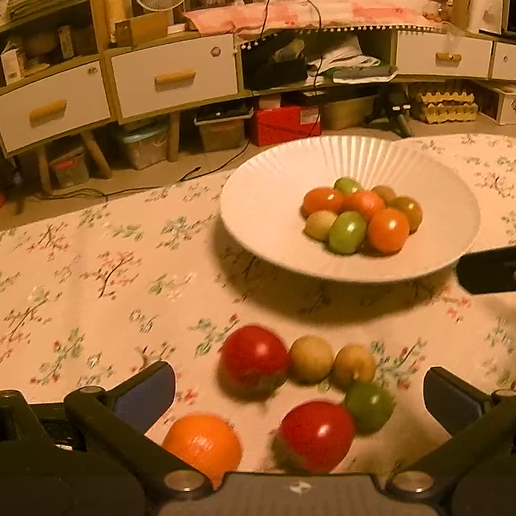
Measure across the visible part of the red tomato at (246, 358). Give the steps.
Actual span ≈ 4.1 cm
Endpoints: (223, 343), (284, 383)
Apparent span = √((284 − 223)² + (383 − 343)²) = 73 px
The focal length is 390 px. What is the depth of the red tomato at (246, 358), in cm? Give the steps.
Depth = focal length × actual span / apparent span = 390 × 4.1 / 73 = 21.9 cm
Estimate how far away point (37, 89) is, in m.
0.822
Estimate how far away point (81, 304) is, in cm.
27.1
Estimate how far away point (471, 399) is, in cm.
10.1
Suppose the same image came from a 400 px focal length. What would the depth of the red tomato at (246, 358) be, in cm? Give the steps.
Depth = focal length × actual span / apparent span = 400 × 4.1 / 73 = 22.5 cm
